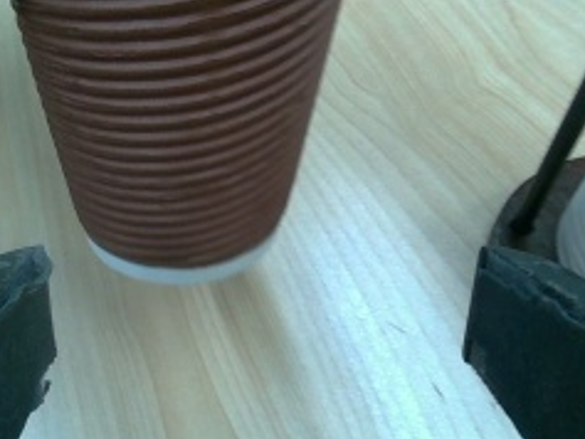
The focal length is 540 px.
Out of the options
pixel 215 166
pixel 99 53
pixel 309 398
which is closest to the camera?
pixel 99 53

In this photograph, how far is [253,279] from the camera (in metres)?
0.21

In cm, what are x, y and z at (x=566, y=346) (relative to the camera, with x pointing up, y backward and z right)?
(-1.7, -7.7, 3.6)

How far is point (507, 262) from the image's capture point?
0.09 metres

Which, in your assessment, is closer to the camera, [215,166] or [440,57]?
[215,166]

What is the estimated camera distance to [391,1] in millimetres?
314

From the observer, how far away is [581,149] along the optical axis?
248mm

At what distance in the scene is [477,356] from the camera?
0.324 feet

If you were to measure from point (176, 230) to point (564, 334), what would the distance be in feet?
0.28

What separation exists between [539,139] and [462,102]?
0.04 meters

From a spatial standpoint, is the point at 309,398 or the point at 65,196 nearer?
the point at 309,398

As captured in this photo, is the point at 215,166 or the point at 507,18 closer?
the point at 215,166

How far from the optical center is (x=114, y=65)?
101 mm

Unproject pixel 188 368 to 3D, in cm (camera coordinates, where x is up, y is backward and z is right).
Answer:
(-5.4, -19.0, -3.8)

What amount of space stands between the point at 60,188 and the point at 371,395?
0.16 metres

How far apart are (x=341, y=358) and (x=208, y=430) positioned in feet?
0.17

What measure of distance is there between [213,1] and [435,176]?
16.4 centimetres

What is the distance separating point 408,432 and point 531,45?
0.676 feet

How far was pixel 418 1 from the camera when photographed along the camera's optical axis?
31.3cm

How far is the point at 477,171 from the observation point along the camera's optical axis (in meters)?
0.24

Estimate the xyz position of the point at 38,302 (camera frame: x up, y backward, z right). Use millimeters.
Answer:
(-13, -81, -41)

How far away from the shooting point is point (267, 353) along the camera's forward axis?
0.19 metres

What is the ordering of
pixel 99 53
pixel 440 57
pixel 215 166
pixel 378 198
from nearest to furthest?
pixel 99 53, pixel 215 166, pixel 378 198, pixel 440 57
